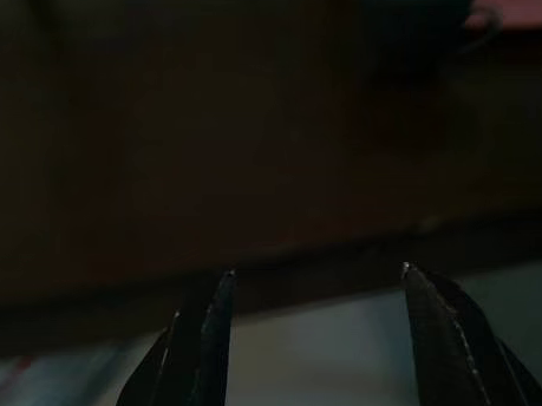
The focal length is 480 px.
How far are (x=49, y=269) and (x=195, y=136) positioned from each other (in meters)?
0.141

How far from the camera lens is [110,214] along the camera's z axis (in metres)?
0.293

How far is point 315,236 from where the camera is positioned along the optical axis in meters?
0.260

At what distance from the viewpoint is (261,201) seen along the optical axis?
11.29 inches

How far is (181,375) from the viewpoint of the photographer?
2.86 inches

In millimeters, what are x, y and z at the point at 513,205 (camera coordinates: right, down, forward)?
(133, 2, 261)

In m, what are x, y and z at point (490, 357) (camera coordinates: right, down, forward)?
(0.035, 0.025, 0.075)

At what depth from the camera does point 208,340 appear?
0.081 m

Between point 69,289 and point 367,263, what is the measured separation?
0.520 feet

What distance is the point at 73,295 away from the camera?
25.0 cm

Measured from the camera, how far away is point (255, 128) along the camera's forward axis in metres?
0.354

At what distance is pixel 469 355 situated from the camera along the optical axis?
0.076 m

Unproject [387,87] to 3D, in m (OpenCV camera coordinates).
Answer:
(0.092, -0.090, 0.378)

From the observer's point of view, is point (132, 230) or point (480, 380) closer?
point (480, 380)

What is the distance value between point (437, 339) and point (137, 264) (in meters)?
0.199

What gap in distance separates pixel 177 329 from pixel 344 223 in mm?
192

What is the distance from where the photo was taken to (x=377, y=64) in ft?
1.303

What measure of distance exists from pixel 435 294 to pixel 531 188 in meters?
0.215
